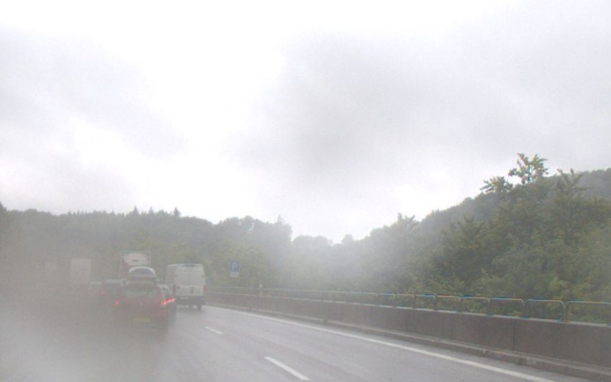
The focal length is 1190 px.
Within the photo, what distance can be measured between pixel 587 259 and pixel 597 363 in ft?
61.5

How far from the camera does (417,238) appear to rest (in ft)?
247

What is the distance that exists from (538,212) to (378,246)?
21473 millimetres

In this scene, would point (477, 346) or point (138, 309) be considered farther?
point (138, 309)

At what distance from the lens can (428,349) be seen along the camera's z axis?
28889 millimetres

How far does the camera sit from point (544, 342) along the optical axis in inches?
972

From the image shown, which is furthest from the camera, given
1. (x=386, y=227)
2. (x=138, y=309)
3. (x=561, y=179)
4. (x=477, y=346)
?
(x=386, y=227)

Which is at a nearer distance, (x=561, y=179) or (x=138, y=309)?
(x=138, y=309)

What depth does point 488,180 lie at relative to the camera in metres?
53.4

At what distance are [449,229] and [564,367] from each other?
35482 millimetres

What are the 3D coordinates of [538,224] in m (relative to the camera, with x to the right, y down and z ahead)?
(9.99, 1.42, 51.98)

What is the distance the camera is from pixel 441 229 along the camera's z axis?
58071 millimetres

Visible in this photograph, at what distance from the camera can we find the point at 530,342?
2607cm

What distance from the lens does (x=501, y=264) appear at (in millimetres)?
45818

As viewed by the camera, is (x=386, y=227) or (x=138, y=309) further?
(x=386, y=227)

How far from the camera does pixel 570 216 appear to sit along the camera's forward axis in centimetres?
5137

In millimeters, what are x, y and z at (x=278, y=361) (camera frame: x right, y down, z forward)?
(-541, 3297, 24089)

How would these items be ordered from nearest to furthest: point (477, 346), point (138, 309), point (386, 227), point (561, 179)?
point (477, 346)
point (138, 309)
point (561, 179)
point (386, 227)

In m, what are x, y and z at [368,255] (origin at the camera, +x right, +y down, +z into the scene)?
(3.91, 3.84, 74.38)

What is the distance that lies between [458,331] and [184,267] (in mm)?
38772

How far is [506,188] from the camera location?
53.7 metres

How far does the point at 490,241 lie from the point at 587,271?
1299 centimetres

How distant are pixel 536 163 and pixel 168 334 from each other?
79.6 ft
